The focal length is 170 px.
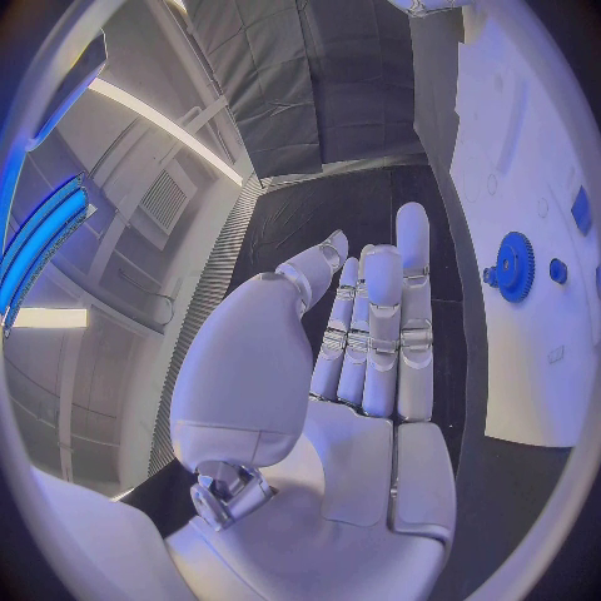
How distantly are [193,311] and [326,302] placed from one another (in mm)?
1048

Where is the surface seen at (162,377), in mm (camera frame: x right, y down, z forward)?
(-1118, 477, 1025)

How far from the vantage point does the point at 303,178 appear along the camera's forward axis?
1.30 m

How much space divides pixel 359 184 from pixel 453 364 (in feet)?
3.40

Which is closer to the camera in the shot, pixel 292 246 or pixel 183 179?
pixel 292 246

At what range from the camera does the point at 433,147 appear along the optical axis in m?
0.31

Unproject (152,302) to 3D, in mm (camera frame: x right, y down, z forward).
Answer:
(-1614, 1, 1396)

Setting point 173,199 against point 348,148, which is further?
point 173,199

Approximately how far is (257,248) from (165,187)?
1.35 metres

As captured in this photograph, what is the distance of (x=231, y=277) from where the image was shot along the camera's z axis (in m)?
1.17

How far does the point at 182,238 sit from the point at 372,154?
2.08m

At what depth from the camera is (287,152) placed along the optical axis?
1161 mm

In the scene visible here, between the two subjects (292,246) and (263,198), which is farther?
(263,198)

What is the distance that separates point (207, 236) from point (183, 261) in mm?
335

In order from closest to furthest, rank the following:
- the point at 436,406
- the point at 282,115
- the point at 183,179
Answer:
the point at 436,406
the point at 282,115
the point at 183,179

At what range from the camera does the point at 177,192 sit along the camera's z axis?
1.47 metres

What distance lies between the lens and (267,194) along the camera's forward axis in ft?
4.64

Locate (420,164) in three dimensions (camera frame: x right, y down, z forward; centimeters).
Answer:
(86.6, -81.9, 93.4)

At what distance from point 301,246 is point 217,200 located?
1.54m

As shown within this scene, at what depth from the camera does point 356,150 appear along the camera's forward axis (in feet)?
3.60

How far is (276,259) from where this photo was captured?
1.06 meters

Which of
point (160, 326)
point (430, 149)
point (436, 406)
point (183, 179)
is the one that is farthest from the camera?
point (183, 179)

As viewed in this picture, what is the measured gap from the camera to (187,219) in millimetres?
1696
